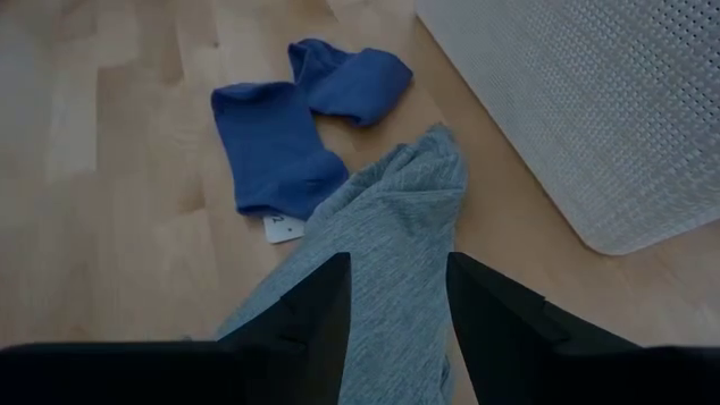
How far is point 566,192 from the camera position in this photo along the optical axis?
268mm

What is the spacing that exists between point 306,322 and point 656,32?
20.7 cm

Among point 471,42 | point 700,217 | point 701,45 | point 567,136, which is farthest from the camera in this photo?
point 471,42

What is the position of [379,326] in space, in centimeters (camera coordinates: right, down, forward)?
(1.0, 6.4, 19.1)

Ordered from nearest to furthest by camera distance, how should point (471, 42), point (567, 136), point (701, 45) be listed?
1. point (701, 45)
2. point (567, 136)
3. point (471, 42)

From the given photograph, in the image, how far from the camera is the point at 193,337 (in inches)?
9.70

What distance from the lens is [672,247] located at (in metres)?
0.264

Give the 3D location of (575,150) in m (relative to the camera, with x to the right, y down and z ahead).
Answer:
(0.145, -0.035, 0.245)

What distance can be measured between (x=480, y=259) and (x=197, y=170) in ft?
0.800

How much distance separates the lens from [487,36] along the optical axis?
11.70 inches

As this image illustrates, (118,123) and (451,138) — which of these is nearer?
(451,138)

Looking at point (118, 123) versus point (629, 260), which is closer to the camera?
point (629, 260)

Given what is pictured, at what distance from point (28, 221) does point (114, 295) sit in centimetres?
11.2

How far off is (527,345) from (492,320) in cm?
1.3

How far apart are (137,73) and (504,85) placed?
0.367 m

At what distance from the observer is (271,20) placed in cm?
42.8

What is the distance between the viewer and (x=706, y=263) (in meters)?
0.257

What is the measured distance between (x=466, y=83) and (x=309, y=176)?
18.5 cm

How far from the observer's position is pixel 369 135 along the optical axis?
331mm

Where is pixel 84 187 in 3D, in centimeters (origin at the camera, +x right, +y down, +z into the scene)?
(-23.6, -1.3, 31.5)

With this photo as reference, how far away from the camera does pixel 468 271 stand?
8.8 cm

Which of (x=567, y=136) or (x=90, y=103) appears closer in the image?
(x=567, y=136)

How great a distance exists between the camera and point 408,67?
35.8cm
